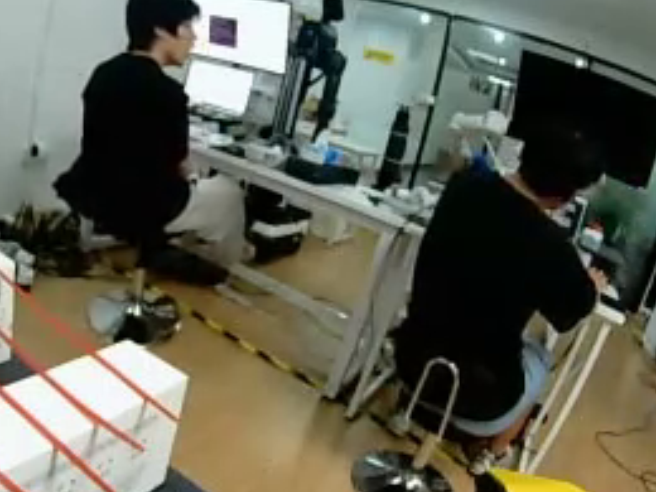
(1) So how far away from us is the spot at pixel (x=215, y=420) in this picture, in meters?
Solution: Approximately 1.688 m
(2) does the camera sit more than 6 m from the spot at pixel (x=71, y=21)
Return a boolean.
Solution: False
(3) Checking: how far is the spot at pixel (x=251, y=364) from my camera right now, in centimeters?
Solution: Approximately 209.9 cm
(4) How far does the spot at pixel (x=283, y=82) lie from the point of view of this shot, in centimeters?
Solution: Approximately 314.7 cm
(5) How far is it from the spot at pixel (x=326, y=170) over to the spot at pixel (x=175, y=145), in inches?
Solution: Approximately 22.4 in
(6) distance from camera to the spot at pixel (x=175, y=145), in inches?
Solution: Approximately 66.8 in
